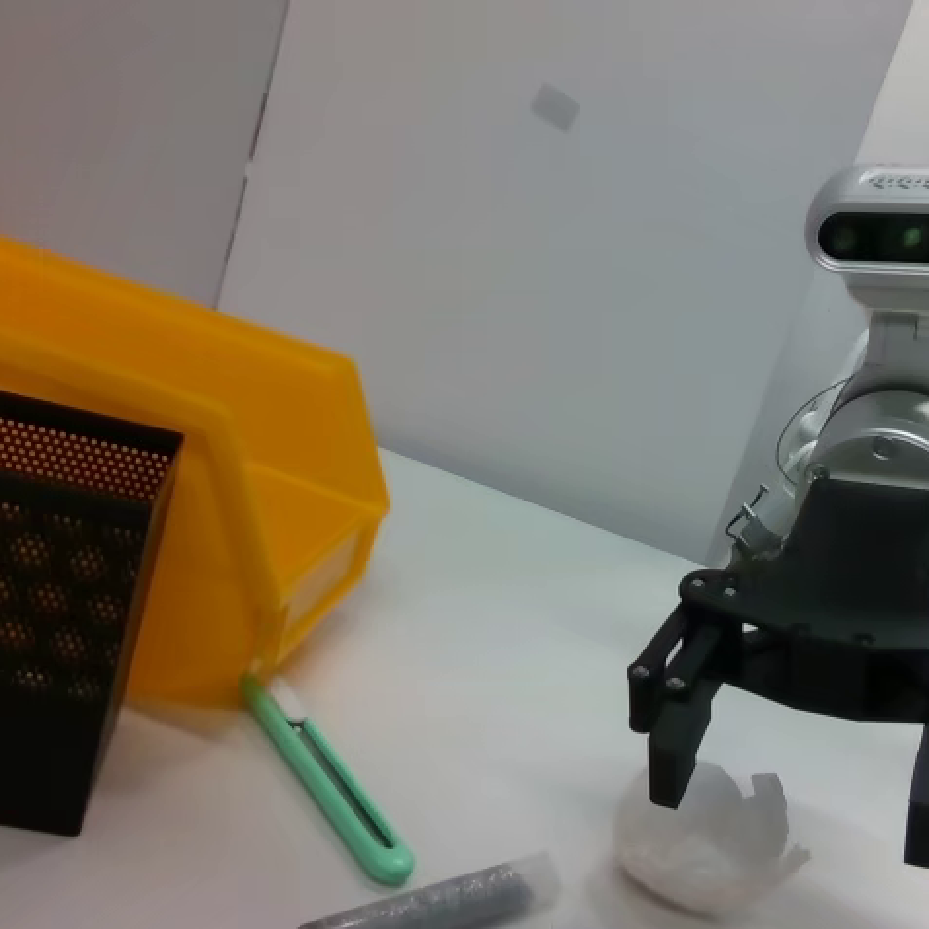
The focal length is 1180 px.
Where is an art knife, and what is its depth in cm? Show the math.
Pixel: (326, 781)
Opposite edges: (308, 793), (346, 765)
Size in pixels = sqrt((346 - 308)^2 + (793 - 765)^2) = 47 px
Physical size ≈ 1.6 cm
Depth = focal length * physical size / size in pixels = 1180 * 1.6 / 47 = 40.2 cm
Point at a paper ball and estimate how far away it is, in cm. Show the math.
Pixel: (706, 844)
Opposite edges: (624, 868), (785, 804)
Size in pixels = sqrt((785 - 624)^2 + (868 - 804)^2) = 173 px
Physical size ≈ 6.2 cm
Depth = focal length * physical size / size in pixels = 1180 * 6.2 / 173 = 42.3 cm
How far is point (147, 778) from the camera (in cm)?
39.7
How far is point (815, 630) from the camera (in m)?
0.37
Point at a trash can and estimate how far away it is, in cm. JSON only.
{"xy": [221, 470], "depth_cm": 40.4}
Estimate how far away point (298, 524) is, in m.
0.53
